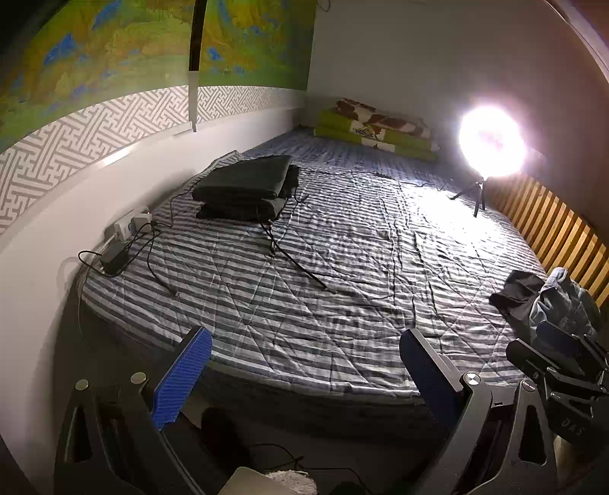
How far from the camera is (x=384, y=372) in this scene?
0.312m

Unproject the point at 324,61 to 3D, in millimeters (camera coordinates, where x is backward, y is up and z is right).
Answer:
(-1335, 1525, 155)

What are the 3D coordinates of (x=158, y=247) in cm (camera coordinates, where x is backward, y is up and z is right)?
(-47.7, 2.5, -34.4)

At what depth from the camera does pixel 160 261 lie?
44.3 cm

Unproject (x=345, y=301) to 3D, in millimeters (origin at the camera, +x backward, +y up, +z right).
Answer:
(-412, -78, 73)

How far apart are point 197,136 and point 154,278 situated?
566mm

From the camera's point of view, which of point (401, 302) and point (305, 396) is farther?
point (401, 302)

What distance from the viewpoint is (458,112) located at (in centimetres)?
132.3

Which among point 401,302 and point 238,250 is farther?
point 238,250

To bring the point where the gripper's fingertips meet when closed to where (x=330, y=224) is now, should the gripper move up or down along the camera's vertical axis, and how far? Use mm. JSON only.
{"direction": "up", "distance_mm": 123}

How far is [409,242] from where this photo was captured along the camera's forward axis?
57.3 cm

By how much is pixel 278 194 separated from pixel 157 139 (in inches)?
14.97

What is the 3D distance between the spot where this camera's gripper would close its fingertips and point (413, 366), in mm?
65

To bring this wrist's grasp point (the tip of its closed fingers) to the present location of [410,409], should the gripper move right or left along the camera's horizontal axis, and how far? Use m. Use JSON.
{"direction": "right", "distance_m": 0.161}

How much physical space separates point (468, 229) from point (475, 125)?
0.388 m

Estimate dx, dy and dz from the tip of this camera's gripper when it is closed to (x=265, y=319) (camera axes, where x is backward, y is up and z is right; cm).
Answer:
(-24.0, -6.5, -6.3)

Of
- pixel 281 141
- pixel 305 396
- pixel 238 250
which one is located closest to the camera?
pixel 305 396

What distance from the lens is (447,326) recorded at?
379 millimetres

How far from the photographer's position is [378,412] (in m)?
0.286

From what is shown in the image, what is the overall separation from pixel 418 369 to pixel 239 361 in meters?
0.284

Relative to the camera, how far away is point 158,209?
0.617 metres

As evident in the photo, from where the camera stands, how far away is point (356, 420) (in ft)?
0.965

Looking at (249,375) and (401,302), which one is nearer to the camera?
(249,375)

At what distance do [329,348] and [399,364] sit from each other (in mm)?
116

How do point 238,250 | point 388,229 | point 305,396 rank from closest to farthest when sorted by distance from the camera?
point 305,396
point 238,250
point 388,229

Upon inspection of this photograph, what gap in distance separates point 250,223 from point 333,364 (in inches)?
15.73

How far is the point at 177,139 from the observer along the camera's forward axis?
602mm
